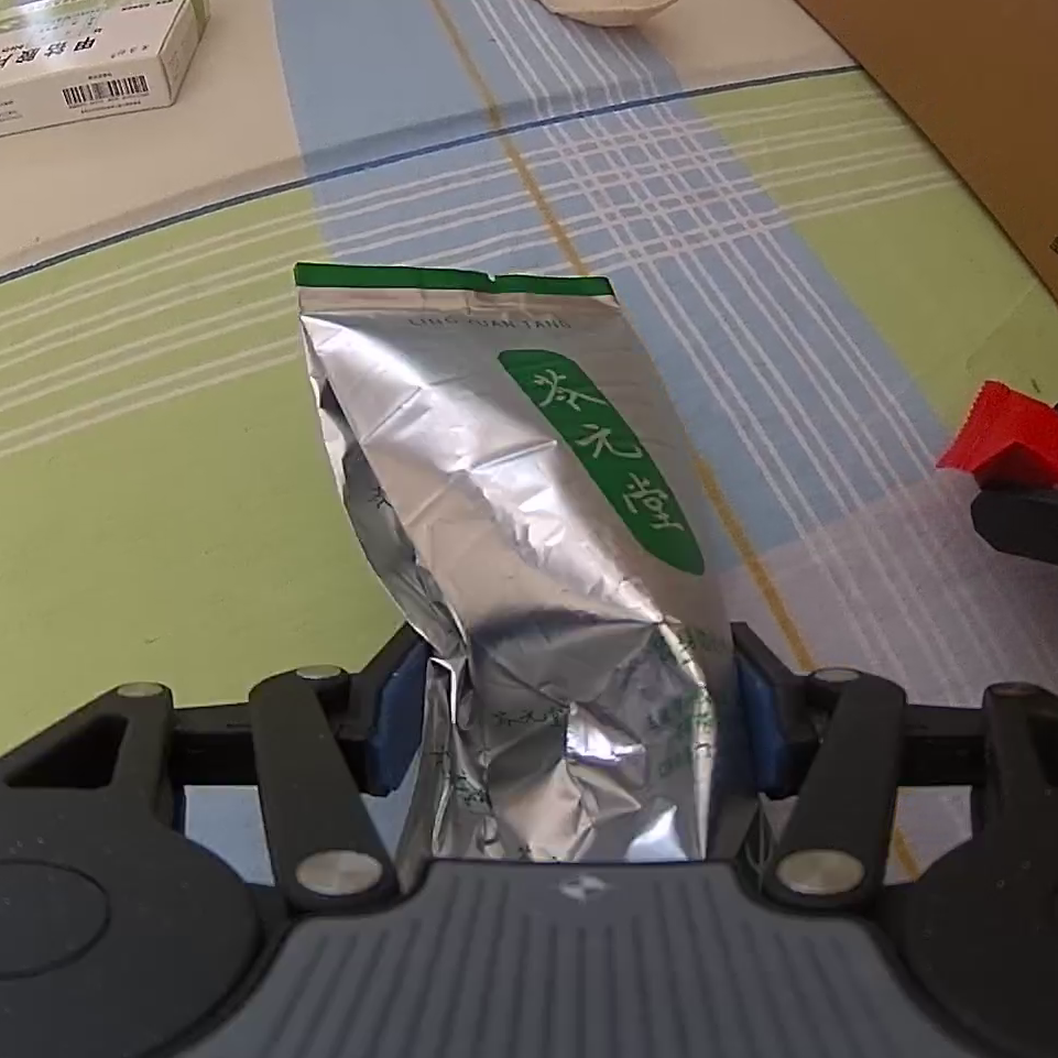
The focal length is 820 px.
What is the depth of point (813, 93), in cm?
30.3
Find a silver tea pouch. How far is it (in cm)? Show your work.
Pixel: (510, 488)
Endpoints: (389, 591), (704, 507)
Size in the image = sqrt((704 - 389)^2 + (591 - 507)^2) = 326 px
Real size ≈ 5.6 cm
Distance = focal length * real size / size in the image = 820 * 5.6 / 326 = 14.1 cm
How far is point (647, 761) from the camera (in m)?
0.11
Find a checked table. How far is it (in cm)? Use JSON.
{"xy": [102, 422], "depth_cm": 20.3}
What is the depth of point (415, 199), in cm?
25.4
